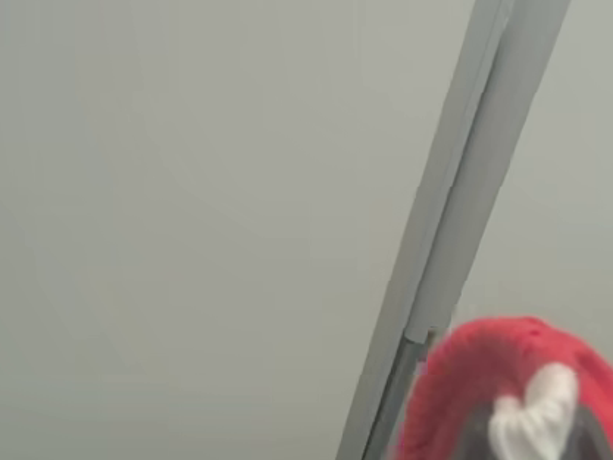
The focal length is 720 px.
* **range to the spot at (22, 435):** 0.565 metres
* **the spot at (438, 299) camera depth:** 0.618 metres
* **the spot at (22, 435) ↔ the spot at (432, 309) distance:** 0.307 metres
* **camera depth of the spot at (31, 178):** 0.492 metres
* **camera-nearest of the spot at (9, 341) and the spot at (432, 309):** the spot at (9, 341)
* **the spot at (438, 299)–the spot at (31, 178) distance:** 0.301 metres
